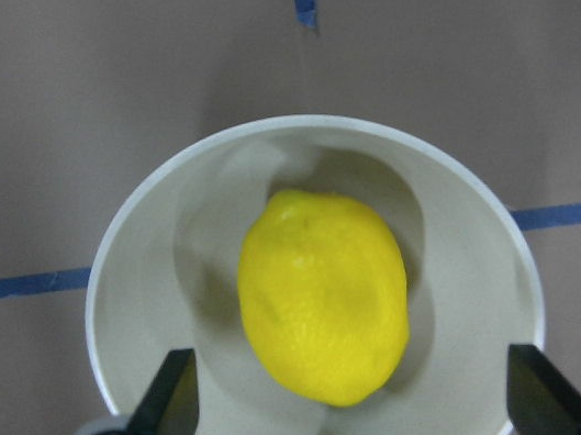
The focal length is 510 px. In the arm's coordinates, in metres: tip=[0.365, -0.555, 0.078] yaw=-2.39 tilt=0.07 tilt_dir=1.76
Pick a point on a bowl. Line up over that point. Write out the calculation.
Bowl: at (134, 242)
Where the gripper would land: (346, 325)
Error right in the image ≈ -0.073 m
Error up in the image ≈ 0.034 m
Image right, in the arm's axes = (cos(yaw), sin(yaw)) = (cos(-2.39), sin(-2.39)) = (-0.731, -0.683)
Image up, in the arm's axes = (-sin(yaw), cos(yaw)) = (0.683, -0.731)
Move = error right · image right + error up · image up = -0.073 · (-0.731, -0.683) + 0.034 · (0.683, -0.731) = (0.077, 0.025) m
New position = tip + move = (0.365, -0.555) + (0.077, 0.025) = (0.442, -0.530) m
Distance to move = √(0.077² + 0.025²) = 0.081 m
Lined up before moving (within 0.02 m)? 0.081 ≥ 0.02, so no
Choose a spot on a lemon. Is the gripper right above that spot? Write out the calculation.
Lemon: at (322, 296)
Where the gripper would land: (346, 325)
Error right in the image ≈ -0.008 m
Error up in the image ≈ 0.010 m
Image right, in the arm's axes = (cos(yaw), sin(yaw)) = (cos(-2.39), sin(-2.39)) = (-0.731, -0.683)
Image up, in the arm's axes = (-sin(yaw), cos(yaw)) = (0.683, -0.731)
Move = error right · image right + error up · image up = -0.008 · (-0.731, -0.683) + 0.010 · (0.683, -0.731) = (0.013, -0.002) m
New position = tip + move = (0.365, -0.555) + (0.013, -0.002) = (0.378, -0.557) m
Distance to move = √(0.013² + (-0.002)²) = 0.013 m
Lined up (within 0.02 m)? 0.013 < 0.02, so yes
